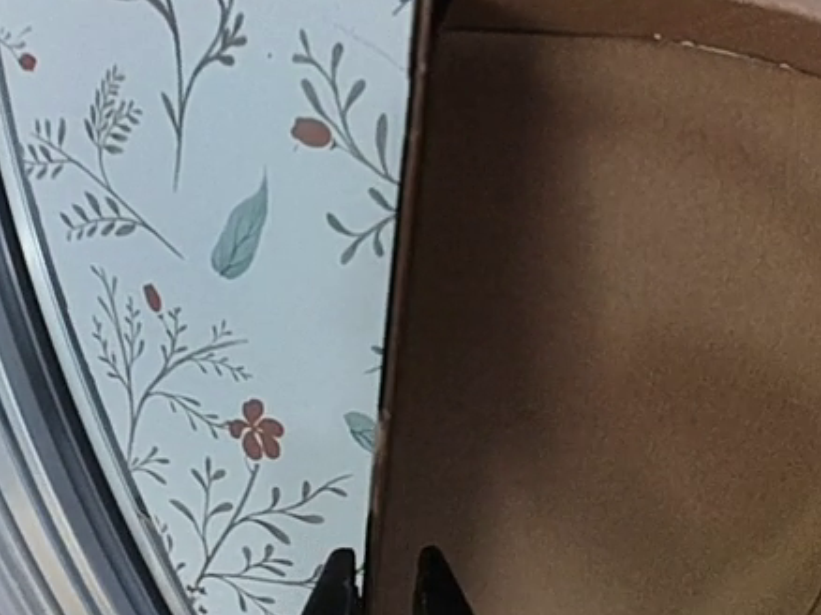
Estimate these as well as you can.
Operator: is the box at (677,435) more right than the gripper fingers
Reply YES or NO.
Robot: YES
Operator: Robot, how far forward along the approach axis is the box from your fingertips?
Robot: 1.1in
